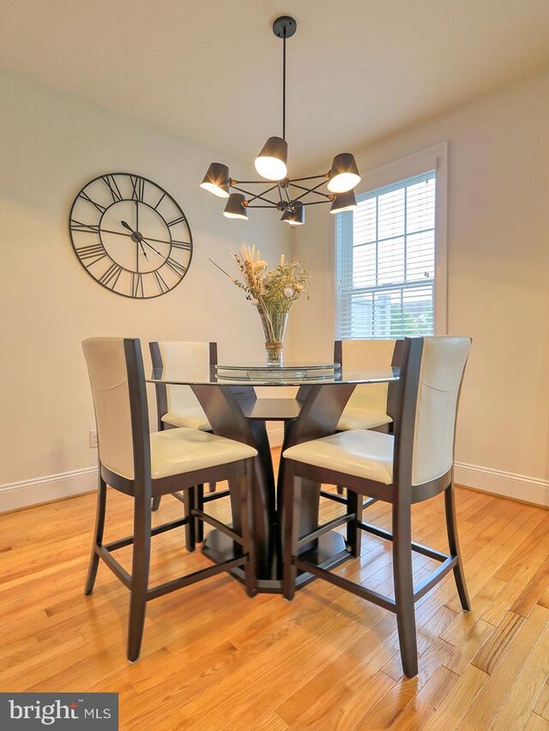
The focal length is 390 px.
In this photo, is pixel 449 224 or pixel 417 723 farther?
pixel 449 224

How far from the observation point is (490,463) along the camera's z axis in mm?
2654

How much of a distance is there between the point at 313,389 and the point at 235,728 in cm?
107

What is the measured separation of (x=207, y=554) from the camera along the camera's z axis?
1.84m

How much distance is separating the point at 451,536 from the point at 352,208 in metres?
1.72

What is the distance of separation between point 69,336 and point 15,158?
1115 mm

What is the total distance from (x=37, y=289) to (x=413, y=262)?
2658mm

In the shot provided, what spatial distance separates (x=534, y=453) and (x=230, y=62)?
3006 mm

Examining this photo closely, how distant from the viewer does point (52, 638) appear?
135 cm

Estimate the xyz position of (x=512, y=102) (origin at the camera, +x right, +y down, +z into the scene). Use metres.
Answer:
(1.51, -1.67, 2.47)

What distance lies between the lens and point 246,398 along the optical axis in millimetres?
1949

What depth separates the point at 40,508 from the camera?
245 centimetres

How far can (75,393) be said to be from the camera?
8.73 ft

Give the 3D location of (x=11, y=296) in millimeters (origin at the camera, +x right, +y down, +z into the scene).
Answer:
(-1613, -421, 2393)

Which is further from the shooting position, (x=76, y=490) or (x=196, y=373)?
(x=76, y=490)

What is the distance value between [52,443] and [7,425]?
0.29 metres

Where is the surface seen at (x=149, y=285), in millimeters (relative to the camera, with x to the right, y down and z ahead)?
(-946, -605, 2955)

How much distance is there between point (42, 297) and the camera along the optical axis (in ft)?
8.22

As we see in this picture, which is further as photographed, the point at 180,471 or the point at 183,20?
the point at 183,20

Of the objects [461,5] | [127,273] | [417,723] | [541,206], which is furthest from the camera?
[127,273]

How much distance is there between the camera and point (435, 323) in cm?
288

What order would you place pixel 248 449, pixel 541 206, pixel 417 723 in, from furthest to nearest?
pixel 541 206
pixel 248 449
pixel 417 723

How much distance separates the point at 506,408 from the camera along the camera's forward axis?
2578 millimetres
